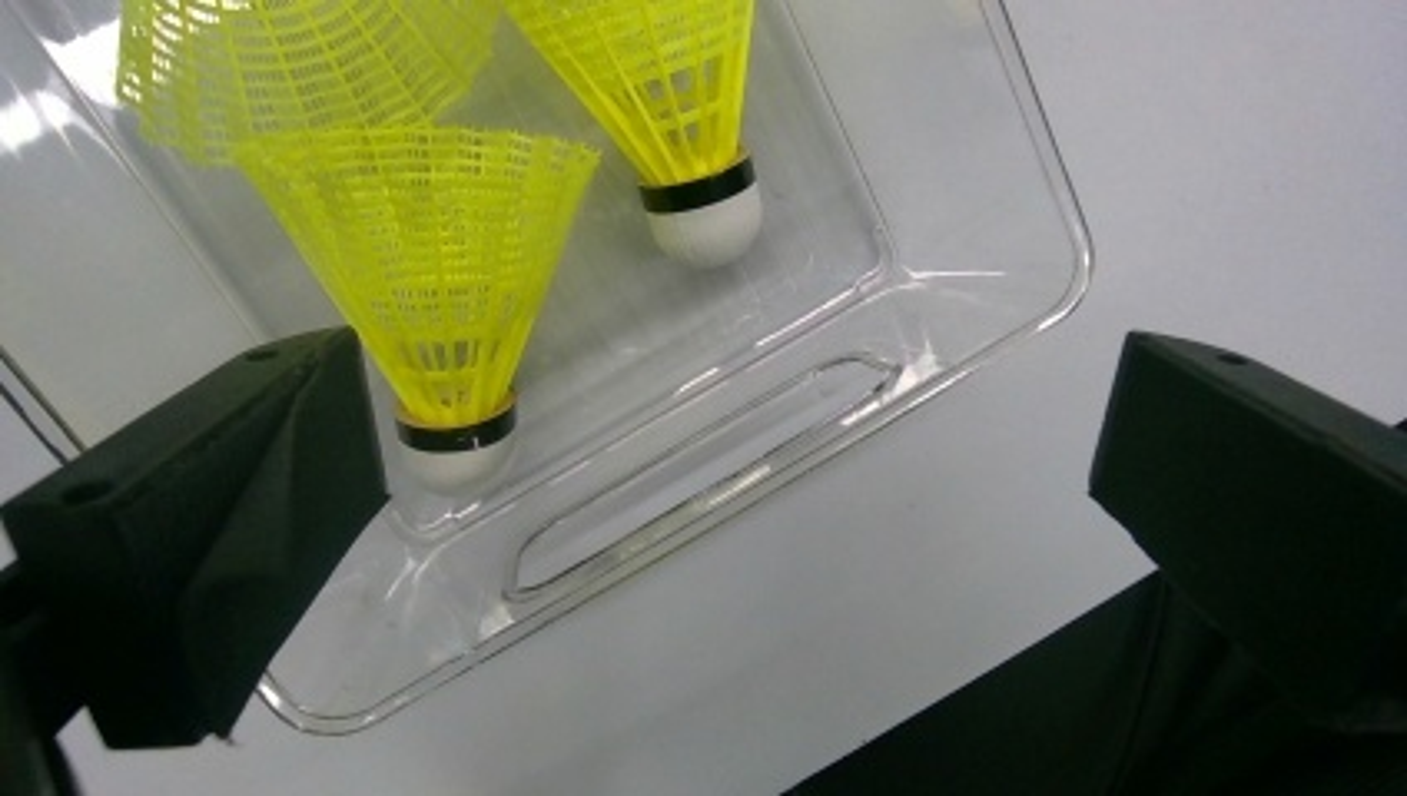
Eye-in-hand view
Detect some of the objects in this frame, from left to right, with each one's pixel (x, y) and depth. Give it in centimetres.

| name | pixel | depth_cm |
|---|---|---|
| yellow shuttlecock | [443, 250] | 13.6 |
| yellow shuttlecock | [665, 77] | 14.1 |
| clear plastic tray | [924, 220] | 19.6 |

